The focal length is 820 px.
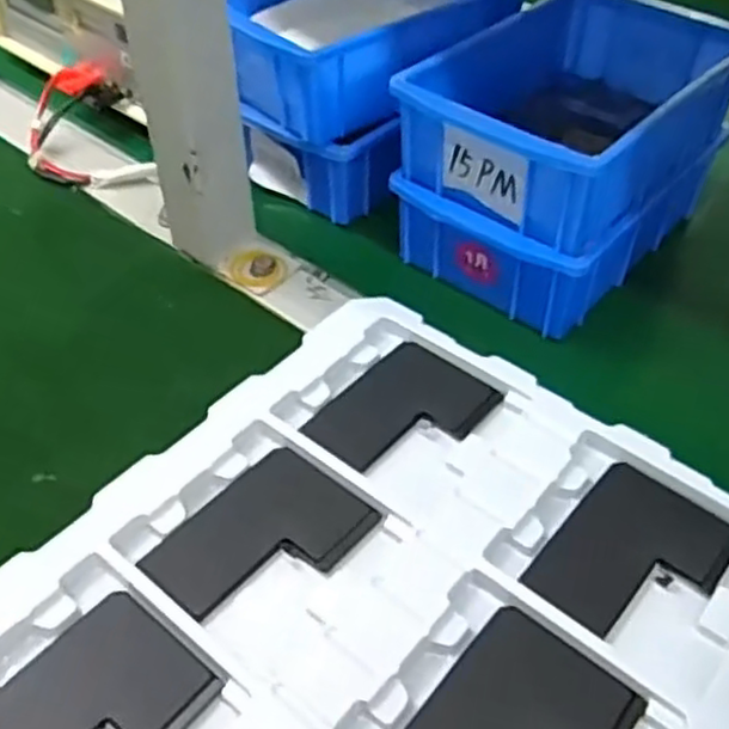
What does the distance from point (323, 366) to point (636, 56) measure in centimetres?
31.6

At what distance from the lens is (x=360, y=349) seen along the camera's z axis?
18.06 inches

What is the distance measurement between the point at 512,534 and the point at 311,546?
91 millimetres

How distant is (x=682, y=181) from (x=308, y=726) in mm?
390

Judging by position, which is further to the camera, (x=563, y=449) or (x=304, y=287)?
(x=304, y=287)

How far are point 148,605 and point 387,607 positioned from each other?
3.99 inches

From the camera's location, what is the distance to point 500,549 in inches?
14.57

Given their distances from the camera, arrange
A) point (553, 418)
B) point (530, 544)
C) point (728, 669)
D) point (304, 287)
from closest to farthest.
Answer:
1. point (728, 669)
2. point (530, 544)
3. point (553, 418)
4. point (304, 287)

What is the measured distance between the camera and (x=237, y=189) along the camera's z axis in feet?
1.66

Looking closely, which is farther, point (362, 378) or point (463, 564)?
point (362, 378)

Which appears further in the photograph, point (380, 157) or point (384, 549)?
point (380, 157)

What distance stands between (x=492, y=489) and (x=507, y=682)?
0.09 m

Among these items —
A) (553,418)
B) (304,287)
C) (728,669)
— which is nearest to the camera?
(728,669)

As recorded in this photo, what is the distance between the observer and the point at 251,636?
1.112 ft

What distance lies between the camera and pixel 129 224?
0.56m

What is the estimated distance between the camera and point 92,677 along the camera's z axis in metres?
0.33

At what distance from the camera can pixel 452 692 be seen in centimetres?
32.6

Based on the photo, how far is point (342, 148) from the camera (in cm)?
51.4

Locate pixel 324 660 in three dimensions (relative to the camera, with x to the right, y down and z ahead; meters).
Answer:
(-0.016, 0.117, 0.329)

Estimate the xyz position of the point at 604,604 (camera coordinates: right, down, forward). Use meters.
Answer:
(0.102, 0.102, 0.353)

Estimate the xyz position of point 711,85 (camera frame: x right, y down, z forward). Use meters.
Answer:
(0.201, -0.161, 0.471)

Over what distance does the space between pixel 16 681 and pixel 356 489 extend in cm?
16.3

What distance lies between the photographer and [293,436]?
41.4 cm
